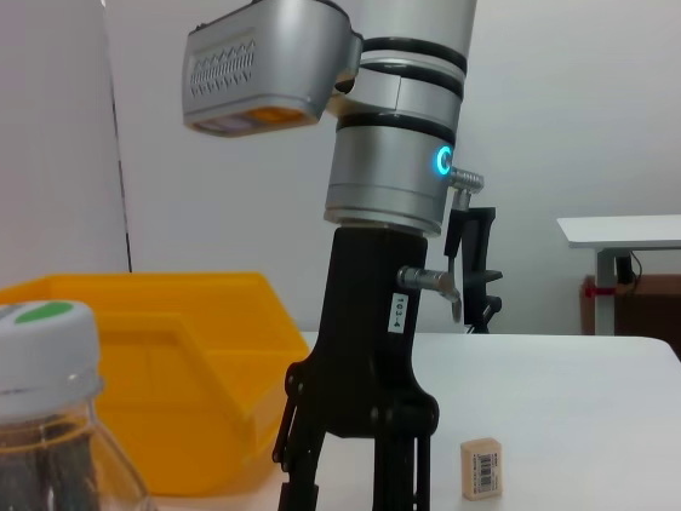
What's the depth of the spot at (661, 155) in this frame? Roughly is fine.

about 100 inches

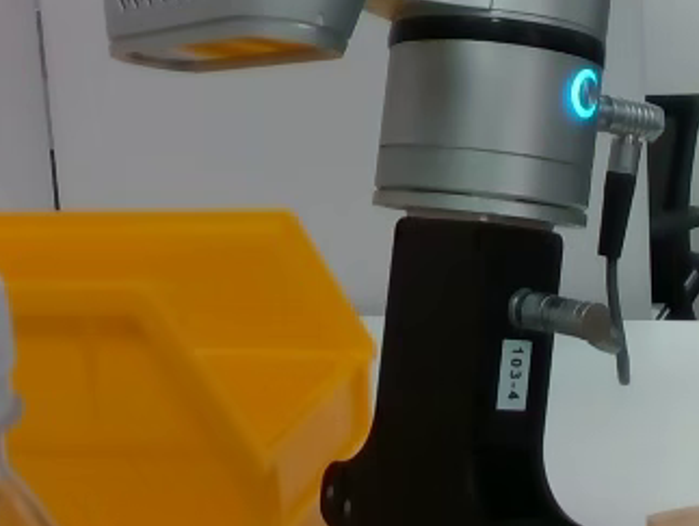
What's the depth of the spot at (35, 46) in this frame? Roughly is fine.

about 34 inches

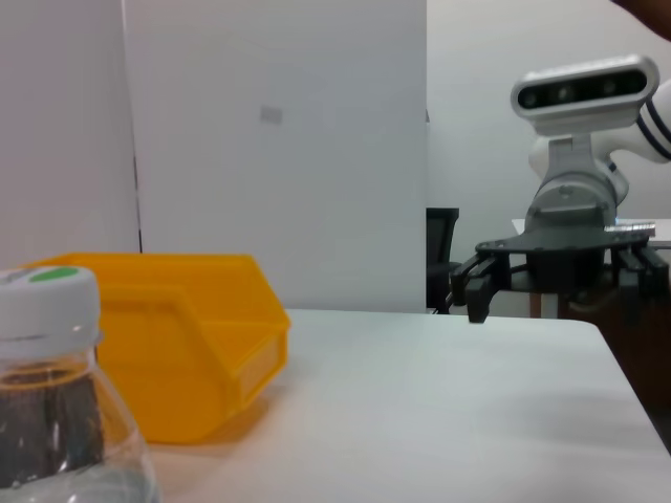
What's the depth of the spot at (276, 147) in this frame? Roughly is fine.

about 33 inches

